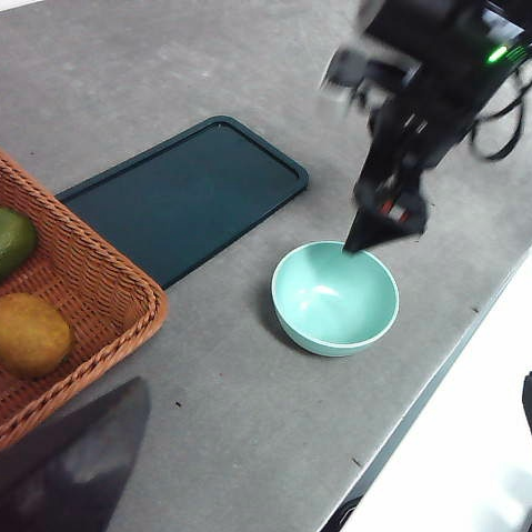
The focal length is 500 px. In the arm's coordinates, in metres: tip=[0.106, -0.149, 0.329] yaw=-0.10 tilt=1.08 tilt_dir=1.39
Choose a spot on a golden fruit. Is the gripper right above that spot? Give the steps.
Golden fruit: pixel (22, 333)
Going straight down, the gripper lands: below the picture
Offset right in the picture ≈ -0.208 m
Offset up in the picture ≈ 0.157 m
Picture right, in the arm's axes = (cos(yaw), sin(yaw)) = (cos(-0.10), sin(-0.10)) = (0.995, -0.100)
Picture up, in the arm's axes = (-sin(yaw), cos(yaw)) = (0.100, 0.995)
Move = offset right × picture right + offset up × picture up = -0.208 × (0.995, -0.100) + 0.157 × (0.100, 0.995) = (-0.191, 0.177) m
Target = tip + move = (0.106, -0.149) + (-0.191, 0.177) = (-0.085, 0.028) m
Distance to move = √((-0.191)² + 0.177²) = 0.260 m
Lined up (within 0.02 m)? 0.260 ≥ 0.02, so no
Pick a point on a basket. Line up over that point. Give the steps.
Basket: pixel (96, 305)
Going straight down, the gripper lands: below the picture
Offset right in the picture ≈ -0.180 m
Offset up in the picture ≈ 0.215 m
Picture right, in the arm's axes = (cos(yaw), sin(yaw)) = (cos(-0.10), sin(-0.10)) = (0.995, -0.100)
Picture up, in the arm's axes = (-sin(yaw), cos(yaw)) = (0.100, 0.995)
Move = offset right × picture right + offset up × picture up = -0.180 × (0.995, -0.100) + 0.215 × (0.100, 0.995) = (-0.158, 0.232) m
Target = tip + move = (0.106, -0.149) + (-0.158, 0.232) = (-0.052, 0.083) m
Distance to move = √((-0.158)² + 0.232²) = 0.281 m
Lined up before moving (within 0.02 m)? 0.281 ≥ 0.02, so no
